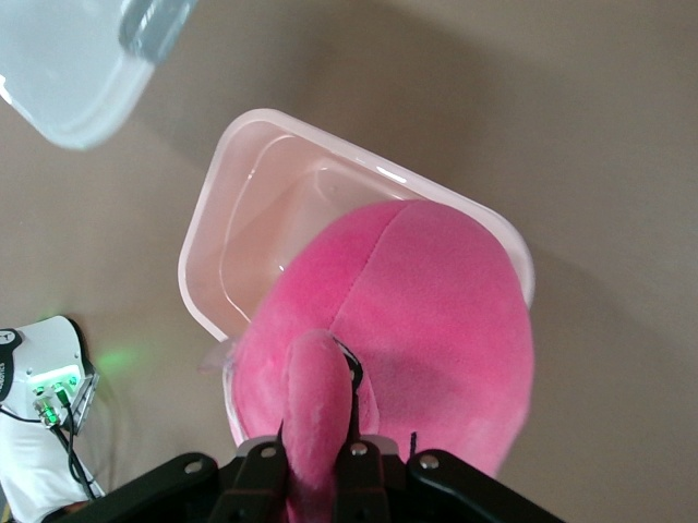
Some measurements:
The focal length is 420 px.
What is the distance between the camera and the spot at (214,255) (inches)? 19.2 in
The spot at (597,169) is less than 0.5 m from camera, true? yep
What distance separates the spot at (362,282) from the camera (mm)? 182 mm
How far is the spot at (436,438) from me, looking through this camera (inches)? 6.5 in
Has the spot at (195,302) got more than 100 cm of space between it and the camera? nope
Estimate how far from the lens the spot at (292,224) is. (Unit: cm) 55.4 cm
